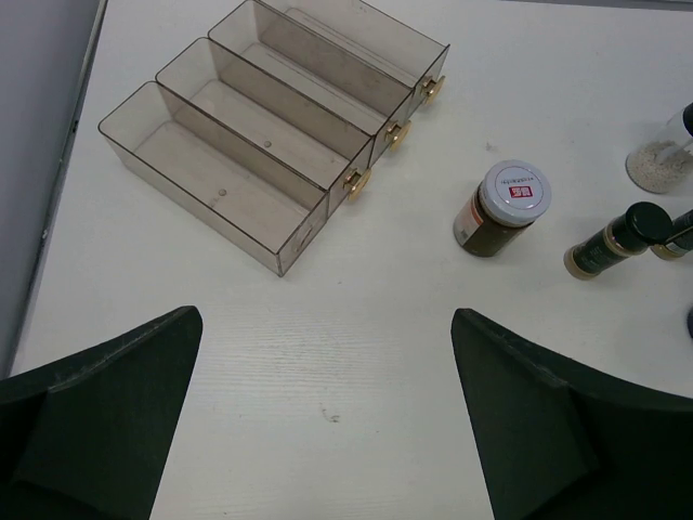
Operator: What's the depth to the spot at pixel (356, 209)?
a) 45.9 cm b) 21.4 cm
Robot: a)
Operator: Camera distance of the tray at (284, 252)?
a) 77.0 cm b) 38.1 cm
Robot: b)
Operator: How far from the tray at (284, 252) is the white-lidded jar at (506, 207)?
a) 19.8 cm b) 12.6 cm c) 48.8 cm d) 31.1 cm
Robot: a)
